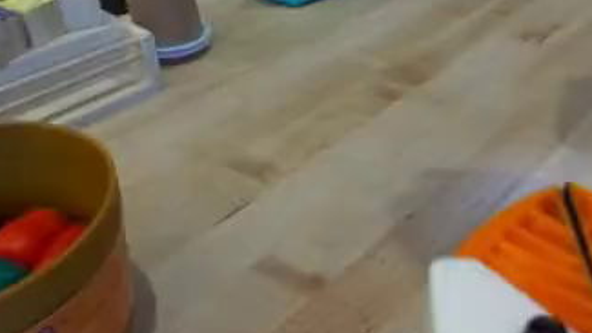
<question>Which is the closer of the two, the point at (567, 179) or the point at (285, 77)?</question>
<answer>the point at (567, 179)</answer>
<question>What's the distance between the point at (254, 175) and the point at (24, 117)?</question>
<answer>around 7.1 in</answer>
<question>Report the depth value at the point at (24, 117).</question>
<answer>around 20.7 in</answer>
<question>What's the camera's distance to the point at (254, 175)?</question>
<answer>around 18.9 in</answer>
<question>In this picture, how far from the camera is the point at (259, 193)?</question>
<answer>around 18.3 in</answer>
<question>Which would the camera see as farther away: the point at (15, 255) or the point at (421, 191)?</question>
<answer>the point at (421, 191)</answer>
